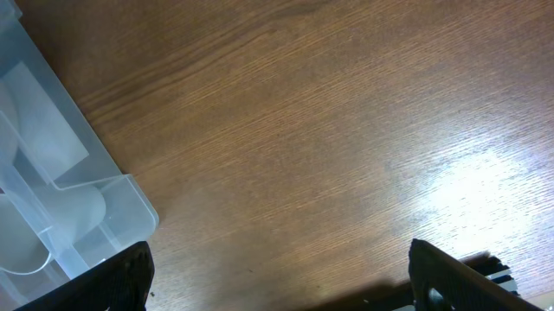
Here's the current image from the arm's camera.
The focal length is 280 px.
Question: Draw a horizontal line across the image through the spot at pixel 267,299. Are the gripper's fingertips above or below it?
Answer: above

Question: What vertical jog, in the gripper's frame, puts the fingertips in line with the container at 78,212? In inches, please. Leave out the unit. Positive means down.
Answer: 3.8

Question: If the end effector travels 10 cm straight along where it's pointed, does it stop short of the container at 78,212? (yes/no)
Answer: yes

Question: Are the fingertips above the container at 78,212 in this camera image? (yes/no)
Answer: no

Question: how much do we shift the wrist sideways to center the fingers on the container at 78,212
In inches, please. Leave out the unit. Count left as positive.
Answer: 7.7

